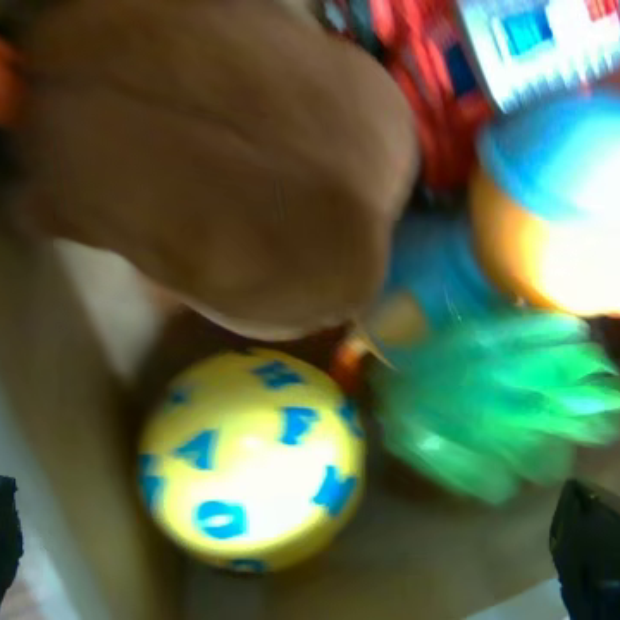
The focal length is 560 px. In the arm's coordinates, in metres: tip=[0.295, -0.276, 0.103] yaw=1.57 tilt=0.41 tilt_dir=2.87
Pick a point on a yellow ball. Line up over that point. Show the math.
Yellow ball: at (252, 446)
Spot straight below the gripper: (249, 426)
Gap right in the picture ≈ 0.001 m
Gap up in the picture ≈ -0.005 m
Picture right, in the arm's axes = (cos(yaw), sin(yaw)) = (cos(1.57), sin(1.57)) = (0.001, 1.000)
Picture up, in the arm's axes = (-sin(yaw), cos(yaw)) = (-1.000, 0.001)
Move = gap right · picture right + gap up · picture up = 0.001 · (0.001, 1.000) + (-0.005) · (-1.000, 0.001) = (0.005, 0.001) m
Goal = tip + move = (0.295, -0.276) + (0.005, 0.001) = (0.300, -0.275) m
Length of the move = √(0.005² + 0.001²) = 0.005 m
Already lined up (within 0.02 m)? 0.005 < 0.02, so yes
